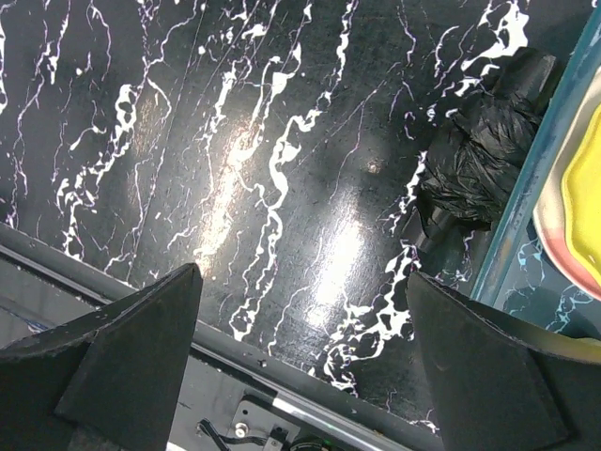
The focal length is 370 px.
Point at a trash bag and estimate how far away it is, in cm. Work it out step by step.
Location: (479, 149)
Edge pixels: (441, 237), (522, 48)
Apparent size = √((522 − 441)² + (237 − 48)²) = 206 px
Real size ≈ 14.4 cm
Distance = focal length × real size ÷ apparent size = 370 × 14.4 ÷ 206 = 25.9 cm
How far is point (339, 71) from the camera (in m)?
0.314
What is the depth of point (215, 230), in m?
0.368
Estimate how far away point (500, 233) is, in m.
0.233
